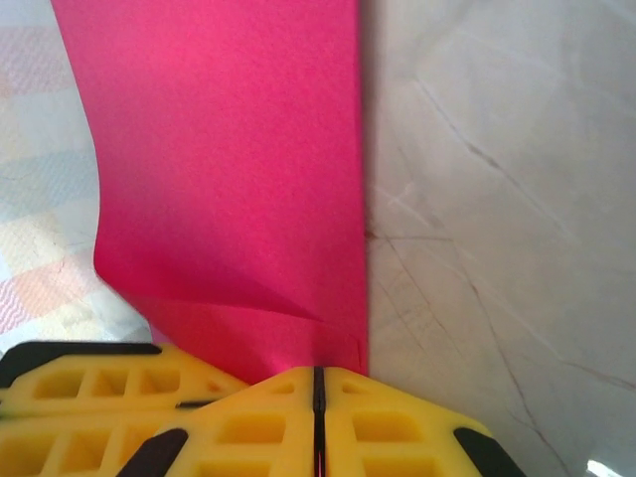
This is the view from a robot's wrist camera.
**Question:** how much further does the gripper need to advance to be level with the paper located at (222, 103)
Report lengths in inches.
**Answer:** 0.6 inches ahead.

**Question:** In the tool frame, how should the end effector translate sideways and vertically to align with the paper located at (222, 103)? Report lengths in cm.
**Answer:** You'd move 2.0 centimeters left and 6.2 centimeters up.

